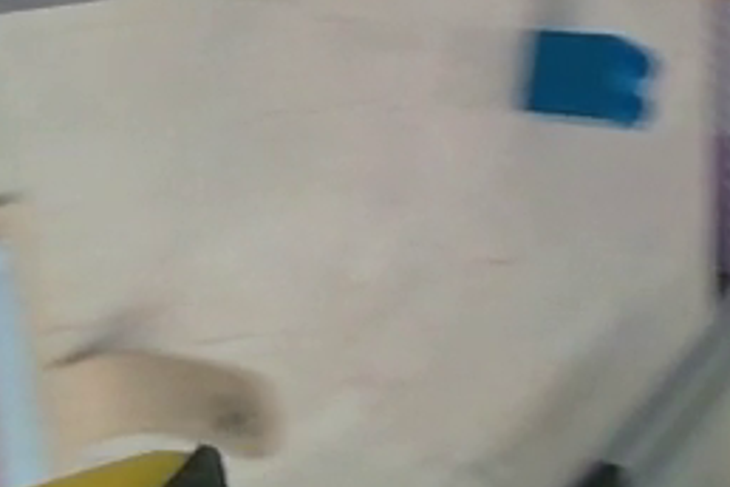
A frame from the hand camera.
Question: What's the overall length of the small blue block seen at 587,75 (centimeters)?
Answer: 4.7cm

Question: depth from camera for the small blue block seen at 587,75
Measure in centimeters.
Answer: 41.4cm

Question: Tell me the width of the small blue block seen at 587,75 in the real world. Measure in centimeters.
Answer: 3.1cm

